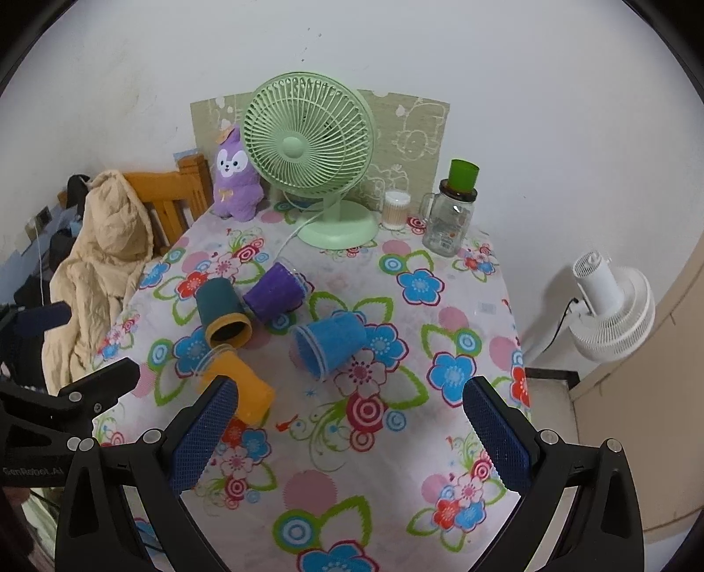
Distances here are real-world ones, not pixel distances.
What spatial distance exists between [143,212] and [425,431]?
935 millimetres

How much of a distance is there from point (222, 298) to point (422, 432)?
0.32m

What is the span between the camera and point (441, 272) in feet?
1.58

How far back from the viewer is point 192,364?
1.092 ft

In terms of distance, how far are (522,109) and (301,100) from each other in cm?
44.2

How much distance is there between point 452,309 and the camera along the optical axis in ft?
1.39

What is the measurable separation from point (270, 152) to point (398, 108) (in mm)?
283

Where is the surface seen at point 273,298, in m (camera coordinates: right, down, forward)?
(-0.106, -0.003, 0.361)

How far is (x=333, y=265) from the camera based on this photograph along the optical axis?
1.578 feet

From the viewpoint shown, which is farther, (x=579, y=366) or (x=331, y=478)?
(x=579, y=366)

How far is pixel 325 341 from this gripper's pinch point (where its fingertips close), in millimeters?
173

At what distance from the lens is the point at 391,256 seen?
1.654ft

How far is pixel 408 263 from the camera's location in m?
0.49

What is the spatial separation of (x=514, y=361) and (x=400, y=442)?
222 millimetres

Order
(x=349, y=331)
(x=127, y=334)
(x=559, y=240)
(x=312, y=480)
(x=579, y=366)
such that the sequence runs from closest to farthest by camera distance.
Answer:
(x=312, y=480) < (x=349, y=331) < (x=127, y=334) < (x=559, y=240) < (x=579, y=366)

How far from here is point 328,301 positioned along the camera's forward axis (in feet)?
1.39

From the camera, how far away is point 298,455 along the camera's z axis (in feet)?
0.88

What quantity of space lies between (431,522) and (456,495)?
44mm

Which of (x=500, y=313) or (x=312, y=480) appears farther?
(x=500, y=313)

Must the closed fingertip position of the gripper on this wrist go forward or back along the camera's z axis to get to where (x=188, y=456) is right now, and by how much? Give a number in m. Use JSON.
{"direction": "back", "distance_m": 0.065}

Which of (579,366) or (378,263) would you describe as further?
(579,366)

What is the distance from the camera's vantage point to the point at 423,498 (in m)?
0.24

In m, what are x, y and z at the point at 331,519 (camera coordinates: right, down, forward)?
(-0.020, 0.234, 0.220)

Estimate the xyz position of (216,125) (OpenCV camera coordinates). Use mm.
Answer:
(-323, -424, 492)

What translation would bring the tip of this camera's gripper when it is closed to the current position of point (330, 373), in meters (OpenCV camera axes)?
(-0.027, 0.058, 0.212)

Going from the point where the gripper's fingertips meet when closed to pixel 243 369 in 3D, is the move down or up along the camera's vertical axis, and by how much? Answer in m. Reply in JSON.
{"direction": "down", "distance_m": 0.041}

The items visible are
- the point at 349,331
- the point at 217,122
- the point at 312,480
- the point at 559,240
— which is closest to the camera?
the point at 312,480
